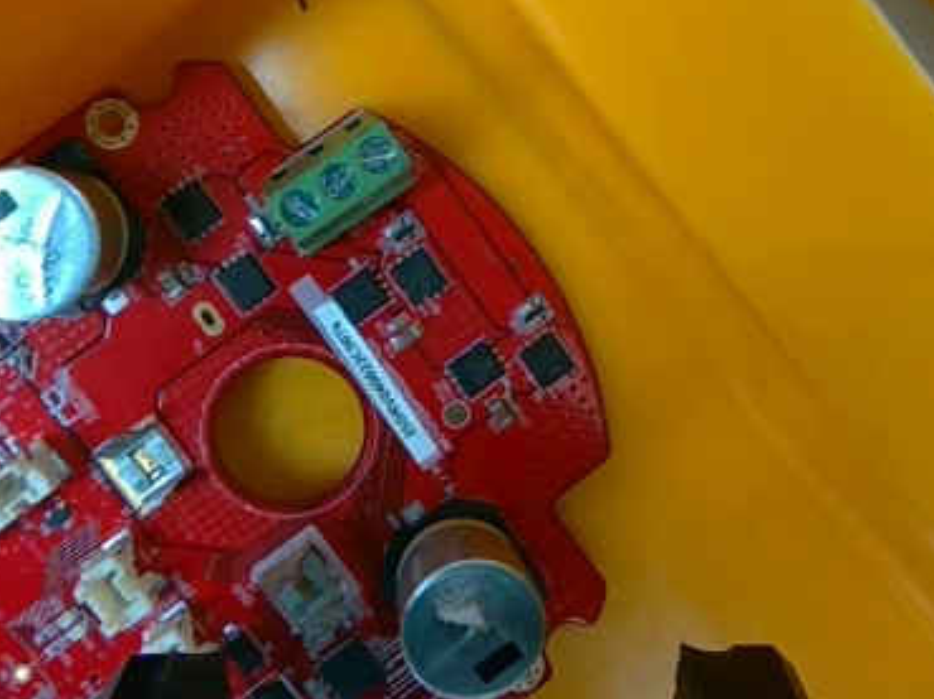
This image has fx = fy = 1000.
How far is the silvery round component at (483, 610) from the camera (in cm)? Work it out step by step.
Physical span ≈ 1.6 cm
Edge pixels: (400, 610), (543, 610)
Span in pixels = 543 - 400 = 143 px
Distance = focal length · physical span / span in pixels = 1000 · 1.6 / 143 = 11.2 cm
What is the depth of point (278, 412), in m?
0.125
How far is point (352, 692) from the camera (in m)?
0.123
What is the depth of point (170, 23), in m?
0.119
